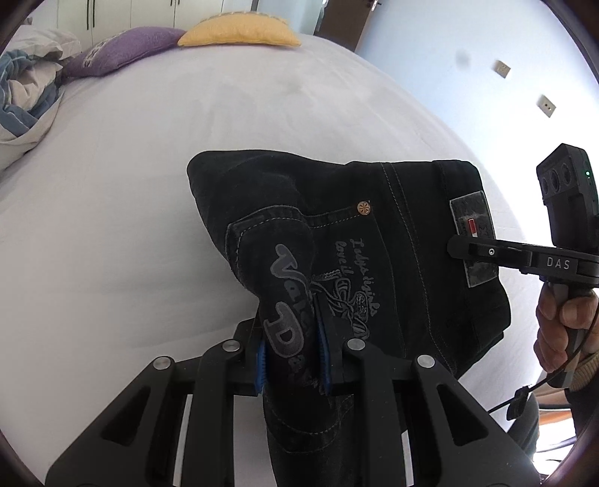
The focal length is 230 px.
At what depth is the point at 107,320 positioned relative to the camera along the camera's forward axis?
0.427 ft

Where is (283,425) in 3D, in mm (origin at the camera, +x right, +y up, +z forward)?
(-6, -88, 86)

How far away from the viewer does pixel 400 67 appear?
1186mm

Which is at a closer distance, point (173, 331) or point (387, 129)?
point (173, 331)

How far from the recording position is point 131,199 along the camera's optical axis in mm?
186

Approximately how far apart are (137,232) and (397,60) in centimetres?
190.0

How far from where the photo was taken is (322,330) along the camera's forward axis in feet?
0.29

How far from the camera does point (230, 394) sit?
0.06 metres

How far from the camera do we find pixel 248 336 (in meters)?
0.09

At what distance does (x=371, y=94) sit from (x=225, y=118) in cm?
36.2

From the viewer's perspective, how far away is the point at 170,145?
232 mm

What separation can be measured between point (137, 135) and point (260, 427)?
35.4cm

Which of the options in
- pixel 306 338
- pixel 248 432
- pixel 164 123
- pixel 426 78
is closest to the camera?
pixel 306 338

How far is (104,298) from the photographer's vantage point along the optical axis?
13.7 cm

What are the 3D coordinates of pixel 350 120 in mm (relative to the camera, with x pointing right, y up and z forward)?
(90, 207, 341)

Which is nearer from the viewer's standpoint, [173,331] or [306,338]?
[306,338]

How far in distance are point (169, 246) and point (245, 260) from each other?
0.11 metres

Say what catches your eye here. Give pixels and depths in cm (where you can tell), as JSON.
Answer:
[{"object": "yellow cushion", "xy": [239, 33]}, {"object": "purple cushion", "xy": [119, 52]}, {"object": "white bed", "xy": [112, 244], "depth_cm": 16.0}]
